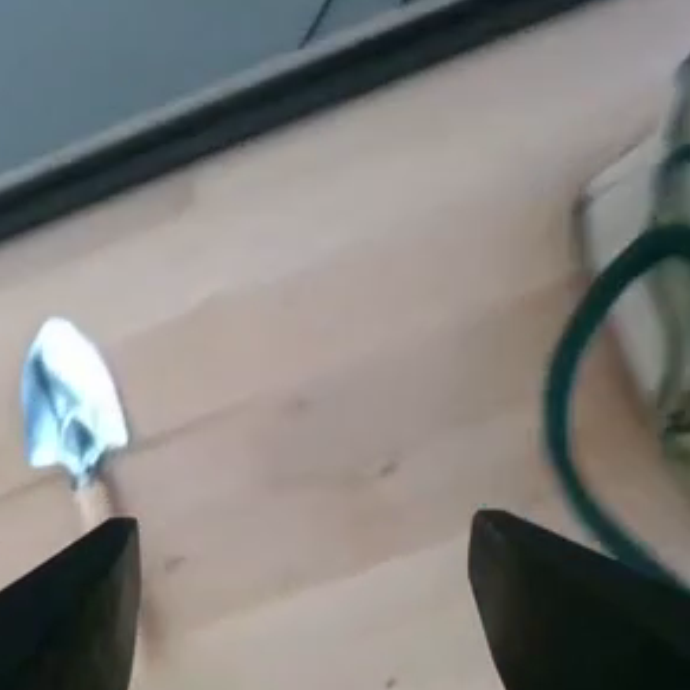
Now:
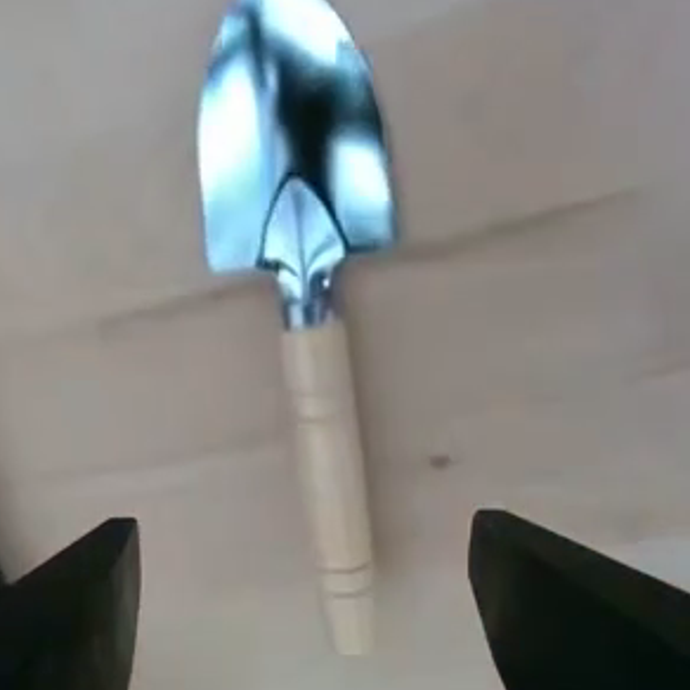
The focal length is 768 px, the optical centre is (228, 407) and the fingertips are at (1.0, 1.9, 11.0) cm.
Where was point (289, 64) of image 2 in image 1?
[65, 361]
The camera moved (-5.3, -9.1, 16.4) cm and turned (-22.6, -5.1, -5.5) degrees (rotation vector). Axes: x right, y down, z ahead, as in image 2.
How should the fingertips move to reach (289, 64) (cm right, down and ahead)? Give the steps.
In image 1: (65, 361)
Lens distortion: small
Without the rotation = (65, 361) rotated by (22.6, 5.1, 5.5) degrees = (143, 21)
Shift in x = 143 - 289 = -146 px
Pixels from centre = 143 - 228 = -85 px
Depth = (focal length * move right - pixels from centre * move ahead) / shift = (768 * (-5.3) - (-85) * 16.4) / (-146) = (-4070.4 - (-1394)) / (-146) = -2676.4 / (-146) = 18.3 cm
Right of the camera = (x - centre x) * depth / focal length = (289 - 228) * 18.3 / 768 = 1.5 cm
Down from the camera = (y - centre y) * depth / focal length = (64 - 407) * 18.3 / 768 = -8.2 cm
Offset = (right, down, depth) - fingertips = (1.5, -8.2, 18.3) - (1.0, 1.9, 11.0) = (0.5, -10.1, 7.3) cm
Between the fingers? no
